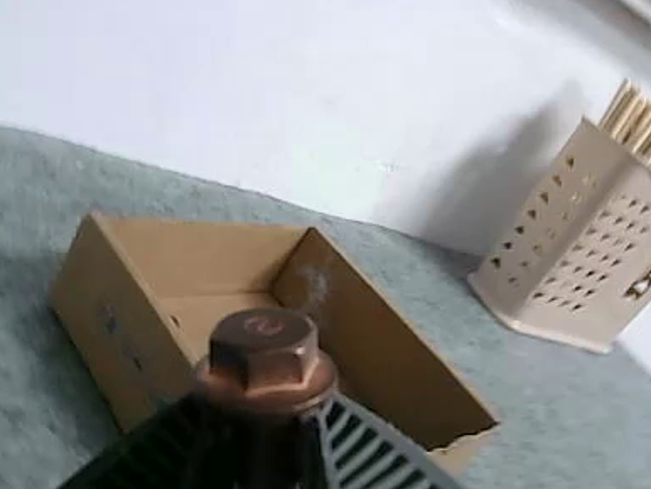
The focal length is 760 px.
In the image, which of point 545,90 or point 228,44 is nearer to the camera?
point 228,44

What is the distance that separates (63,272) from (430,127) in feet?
1.270

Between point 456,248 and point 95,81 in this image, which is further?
point 456,248

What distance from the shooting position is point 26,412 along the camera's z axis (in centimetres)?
29.3

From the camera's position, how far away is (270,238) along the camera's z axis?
439mm

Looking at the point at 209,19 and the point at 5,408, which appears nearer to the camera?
the point at 5,408

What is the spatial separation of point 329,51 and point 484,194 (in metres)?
0.241

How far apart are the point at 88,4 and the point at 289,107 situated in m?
0.167

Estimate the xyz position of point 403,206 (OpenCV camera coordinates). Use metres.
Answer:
(0.071, -0.034, 0.696)

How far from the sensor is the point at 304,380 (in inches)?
4.48

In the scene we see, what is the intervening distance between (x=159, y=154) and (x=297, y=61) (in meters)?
0.121

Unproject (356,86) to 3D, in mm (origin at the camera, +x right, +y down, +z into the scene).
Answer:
(24, -121, 595)

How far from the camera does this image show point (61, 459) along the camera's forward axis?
283mm

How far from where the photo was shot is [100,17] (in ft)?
1.563

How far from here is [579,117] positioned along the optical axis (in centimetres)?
72.5

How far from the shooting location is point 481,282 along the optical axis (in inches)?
27.12

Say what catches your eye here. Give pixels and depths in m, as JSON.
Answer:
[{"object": "bolt", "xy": [263, 366], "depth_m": 0.111}]

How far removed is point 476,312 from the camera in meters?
0.660
